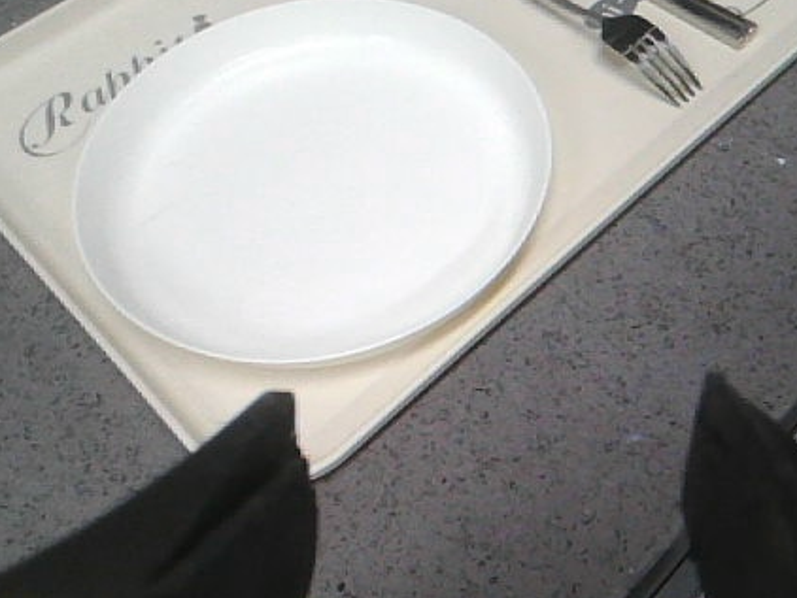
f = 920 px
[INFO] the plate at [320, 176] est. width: 7in
